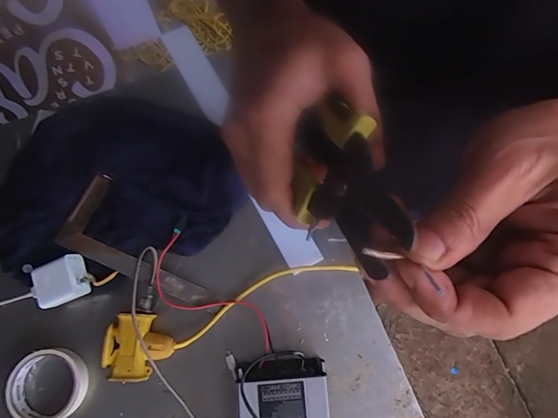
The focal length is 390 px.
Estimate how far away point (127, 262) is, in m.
0.529
